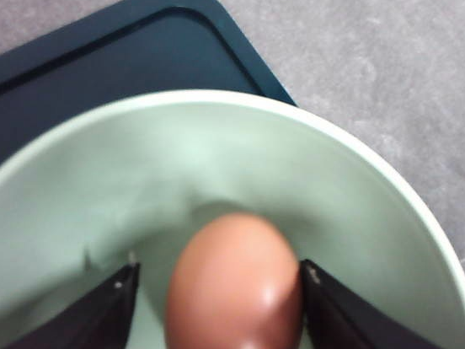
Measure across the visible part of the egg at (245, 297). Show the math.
Real size ≈ 4.0 cm
Edges: (167, 297), (301, 297)
Apparent size = 301 - 167 = 134 px
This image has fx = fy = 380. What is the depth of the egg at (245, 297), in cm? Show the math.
Distance = focal length * real size / apparent size = 380 * 4.0 / 134 = 11.3 cm
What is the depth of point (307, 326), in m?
0.120
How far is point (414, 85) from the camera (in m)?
0.199
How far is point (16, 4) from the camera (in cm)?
17.1
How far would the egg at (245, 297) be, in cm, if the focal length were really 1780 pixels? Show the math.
Distance = focal length * real size / apparent size = 1780 * 4.0 / 134 = 53.1 cm
